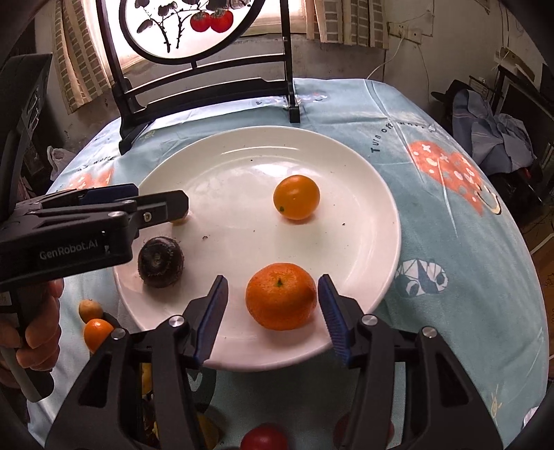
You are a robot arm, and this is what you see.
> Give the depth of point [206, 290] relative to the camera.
Point [206, 290] is at a depth of 15.6 cm.
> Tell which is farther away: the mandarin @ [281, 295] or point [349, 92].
Measured from the camera, the farther of the mandarin @ [281, 295] and point [349, 92] is point [349, 92].
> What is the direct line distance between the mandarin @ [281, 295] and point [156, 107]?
The actual distance between the mandarin @ [281, 295] and point [156, 107] is close to 43.5 cm.
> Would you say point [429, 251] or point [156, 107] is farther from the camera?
Of point [429, 251] and point [156, 107], the more distant from the viewpoint is point [156, 107].
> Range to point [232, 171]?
In camera coordinates, point [232, 171] has a depth of 24.1 cm.
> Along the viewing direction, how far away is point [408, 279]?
The camera is separated from point [408, 279] by 13.6 cm.
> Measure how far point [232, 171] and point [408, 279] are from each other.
The distance separating point [232, 171] and point [408, 279] is roughly 21.2 cm.
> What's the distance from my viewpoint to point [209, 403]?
From the look of it, point [209, 403] is 10.6 cm from the camera.
